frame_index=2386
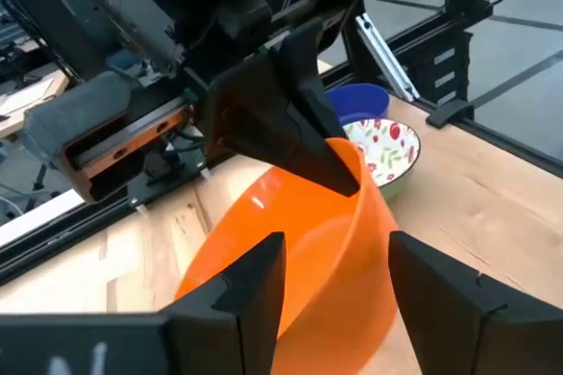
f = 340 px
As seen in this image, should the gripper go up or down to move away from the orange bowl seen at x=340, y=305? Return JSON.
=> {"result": "up"}
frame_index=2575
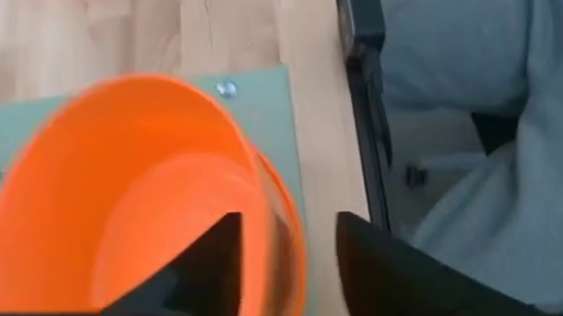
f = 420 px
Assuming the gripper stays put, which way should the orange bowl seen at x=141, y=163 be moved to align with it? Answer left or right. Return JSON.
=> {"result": "right"}
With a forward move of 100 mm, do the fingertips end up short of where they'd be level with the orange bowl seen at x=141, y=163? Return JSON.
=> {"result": false}
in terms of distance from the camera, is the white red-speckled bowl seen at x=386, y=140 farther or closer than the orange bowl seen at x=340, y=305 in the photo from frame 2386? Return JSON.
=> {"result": "farther"}
